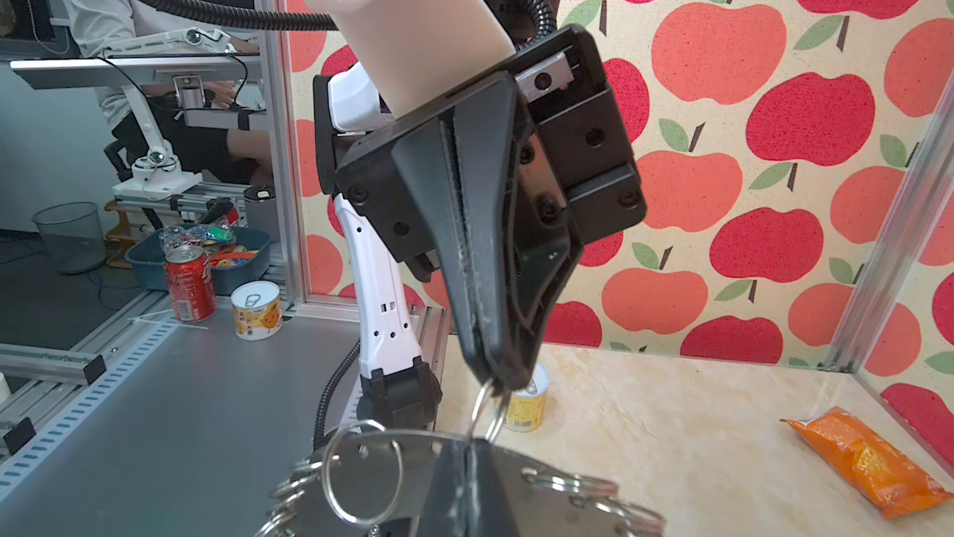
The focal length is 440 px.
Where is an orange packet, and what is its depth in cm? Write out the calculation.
Pixel: (861, 456)
Edge pixels: (849, 483), (884, 439)
Size in the image = sqrt((884 - 849)^2 + (483 - 439)^2) = 56 px
Real size: about 7.4 cm
Distance from the camera = focal length * real size / size in the image = 440 * 7.4 / 56 = 58.1 cm
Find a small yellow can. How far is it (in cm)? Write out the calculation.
Pixel: (254, 300)
Edge pixels: (253, 282), (262, 338)
Size in the image = sqrt((262 - 253)^2 + (338 - 282)^2) = 57 px
Real size: about 9.2 cm
Distance from the camera = focal length * real size / size in the image = 440 * 9.2 / 57 = 71.0 cm
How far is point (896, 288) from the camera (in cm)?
73.4
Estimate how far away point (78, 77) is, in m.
0.73
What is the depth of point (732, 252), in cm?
76.6
